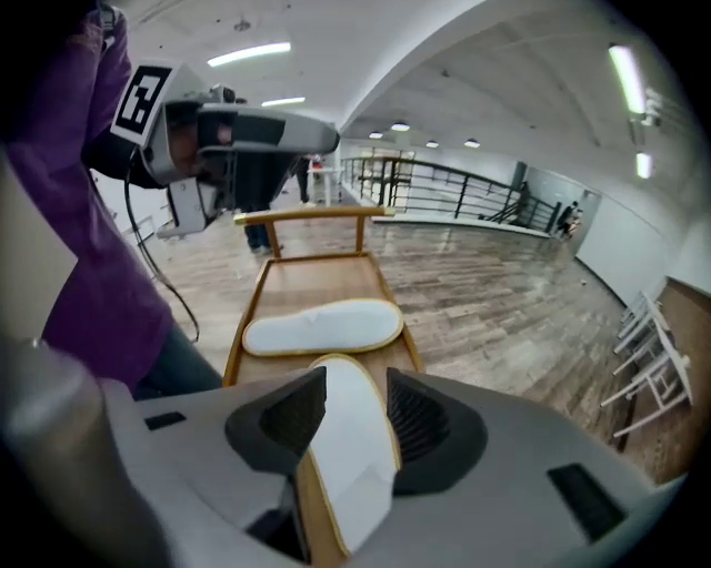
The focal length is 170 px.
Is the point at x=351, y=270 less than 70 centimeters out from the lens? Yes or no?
Yes
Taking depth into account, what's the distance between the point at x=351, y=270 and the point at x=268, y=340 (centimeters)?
~25.1 centimeters
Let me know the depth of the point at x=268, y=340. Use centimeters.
~25.0 centimeters
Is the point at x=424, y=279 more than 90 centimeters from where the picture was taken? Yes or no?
Yes
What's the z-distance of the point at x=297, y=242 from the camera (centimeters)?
~202.1 centimeters
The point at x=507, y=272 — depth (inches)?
~66.0 inches
